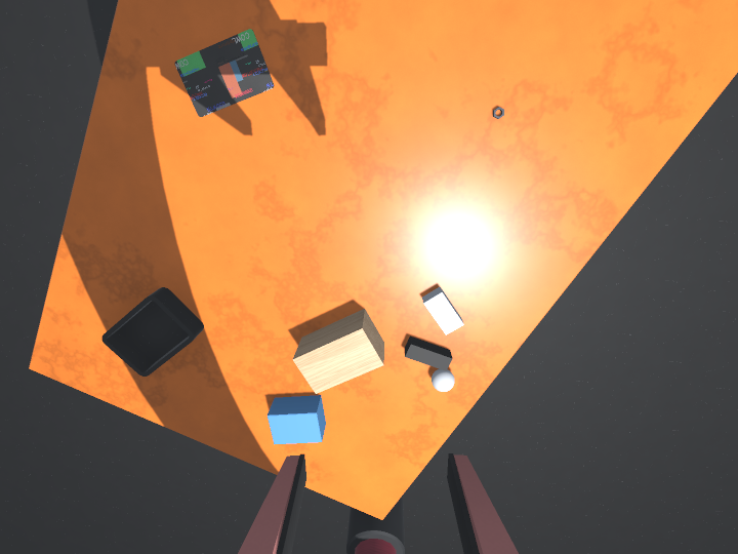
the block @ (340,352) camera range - 16.9in
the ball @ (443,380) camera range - 18.4in
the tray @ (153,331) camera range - 19.2in
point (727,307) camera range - 45.5in
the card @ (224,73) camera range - 15.0in
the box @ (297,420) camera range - 19.1in
